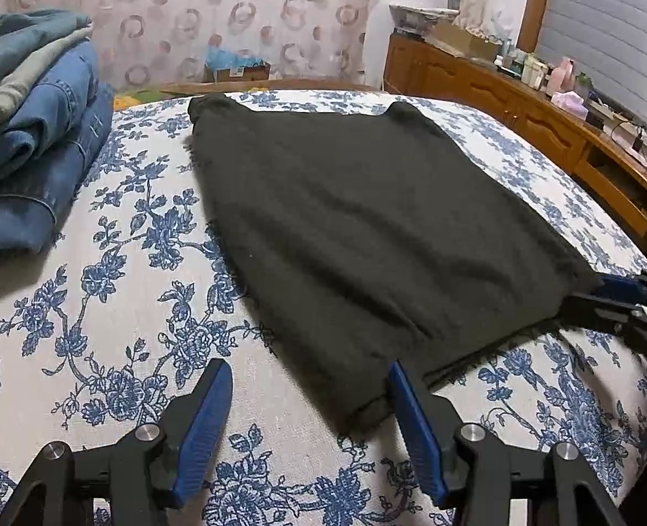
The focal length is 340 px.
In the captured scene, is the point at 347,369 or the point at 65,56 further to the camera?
the point at 65,56

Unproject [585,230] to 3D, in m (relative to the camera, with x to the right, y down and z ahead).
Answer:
(0.247, -0.035, 0.251)

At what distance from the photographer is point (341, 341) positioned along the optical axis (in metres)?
0.128

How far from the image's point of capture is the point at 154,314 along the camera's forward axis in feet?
0.431

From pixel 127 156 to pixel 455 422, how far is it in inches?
10.47

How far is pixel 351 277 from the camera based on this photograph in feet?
0.482

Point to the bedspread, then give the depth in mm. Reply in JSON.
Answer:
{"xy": [44, 333], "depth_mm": 113}

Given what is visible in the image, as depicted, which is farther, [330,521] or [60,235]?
[60,235]

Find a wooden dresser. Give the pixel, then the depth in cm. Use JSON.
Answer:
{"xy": [538, 119], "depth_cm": 109.0}

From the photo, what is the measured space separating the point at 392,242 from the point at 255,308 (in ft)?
0.254

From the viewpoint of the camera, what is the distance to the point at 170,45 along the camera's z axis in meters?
1.425

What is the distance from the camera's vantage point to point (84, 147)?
0.616 feet

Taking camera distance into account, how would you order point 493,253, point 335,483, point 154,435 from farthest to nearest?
point 493,253
point 335,483
point 154,435

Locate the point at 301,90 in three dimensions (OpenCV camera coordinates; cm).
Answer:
(-2.3, -20.1, 36.1)

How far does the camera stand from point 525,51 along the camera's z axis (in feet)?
4.421

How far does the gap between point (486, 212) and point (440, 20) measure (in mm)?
1915

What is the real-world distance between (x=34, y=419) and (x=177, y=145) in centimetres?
21.7

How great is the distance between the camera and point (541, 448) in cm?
10.9

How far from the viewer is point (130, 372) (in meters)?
0.111
